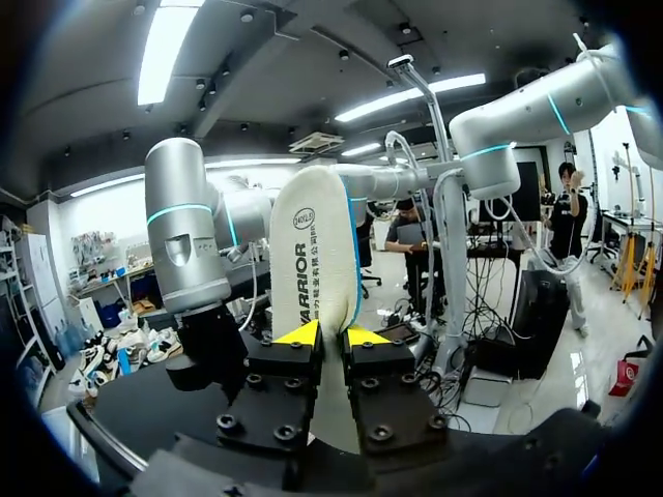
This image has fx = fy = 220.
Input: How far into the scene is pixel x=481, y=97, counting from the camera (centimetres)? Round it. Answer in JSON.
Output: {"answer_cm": 327}
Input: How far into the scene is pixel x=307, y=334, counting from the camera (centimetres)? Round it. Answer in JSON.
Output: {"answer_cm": 10}
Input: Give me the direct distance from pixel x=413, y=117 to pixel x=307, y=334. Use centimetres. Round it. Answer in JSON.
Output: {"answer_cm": 601}
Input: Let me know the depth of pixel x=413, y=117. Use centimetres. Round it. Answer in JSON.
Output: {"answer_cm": 469}
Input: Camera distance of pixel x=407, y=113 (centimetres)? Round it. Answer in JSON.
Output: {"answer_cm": 465}
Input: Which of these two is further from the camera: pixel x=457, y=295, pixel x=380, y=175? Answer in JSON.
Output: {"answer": "pixel x=457, y=295"}
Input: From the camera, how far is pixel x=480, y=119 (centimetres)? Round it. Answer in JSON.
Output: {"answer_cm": 28}
